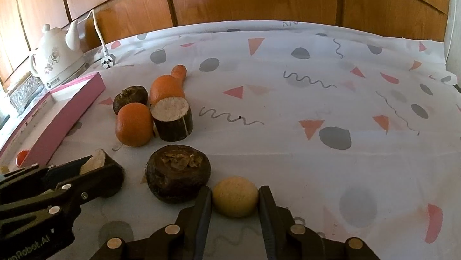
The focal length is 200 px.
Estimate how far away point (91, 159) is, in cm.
12.7
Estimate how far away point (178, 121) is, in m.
0.16
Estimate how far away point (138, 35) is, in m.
0.39
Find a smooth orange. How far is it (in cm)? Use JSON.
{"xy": [135, 122], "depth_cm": 15.0}
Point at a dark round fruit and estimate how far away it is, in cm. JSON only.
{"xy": [177, 169], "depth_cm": 11.9}
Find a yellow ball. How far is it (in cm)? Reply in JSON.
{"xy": [235, 195], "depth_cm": 10.8}
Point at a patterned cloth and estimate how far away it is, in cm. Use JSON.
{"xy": [361, 136], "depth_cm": 15.0}
